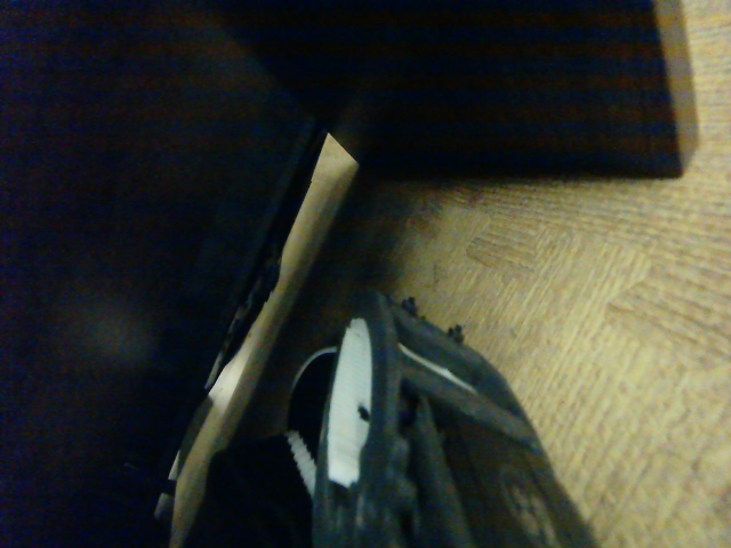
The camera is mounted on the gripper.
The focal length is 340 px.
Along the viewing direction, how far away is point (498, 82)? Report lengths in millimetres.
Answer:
91mm
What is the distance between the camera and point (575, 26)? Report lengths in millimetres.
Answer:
65mm
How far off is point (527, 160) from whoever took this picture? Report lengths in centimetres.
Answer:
11.4cm
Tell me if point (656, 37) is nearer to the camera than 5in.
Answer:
yep
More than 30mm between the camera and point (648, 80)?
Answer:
yep
